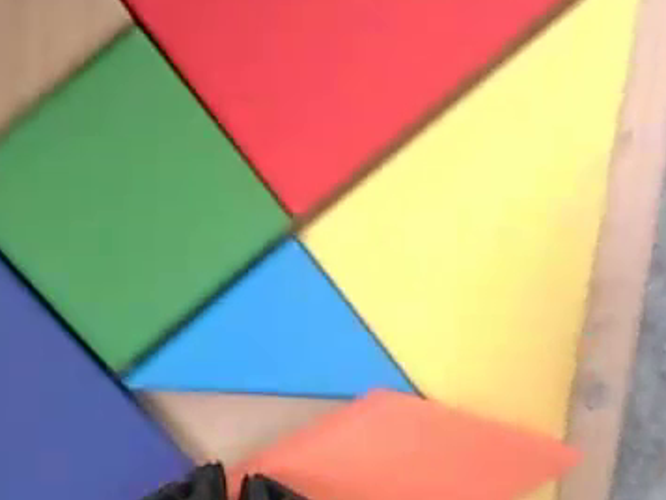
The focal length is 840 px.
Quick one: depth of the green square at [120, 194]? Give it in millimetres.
121 millimetres
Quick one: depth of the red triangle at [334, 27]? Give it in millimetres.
122 millimetres
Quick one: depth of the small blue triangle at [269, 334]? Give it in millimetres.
130 millimetres
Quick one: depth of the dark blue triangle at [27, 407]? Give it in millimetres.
126 millimetres
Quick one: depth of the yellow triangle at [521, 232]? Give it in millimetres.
136 millimetres
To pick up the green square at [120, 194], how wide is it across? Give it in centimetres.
3 centimetres
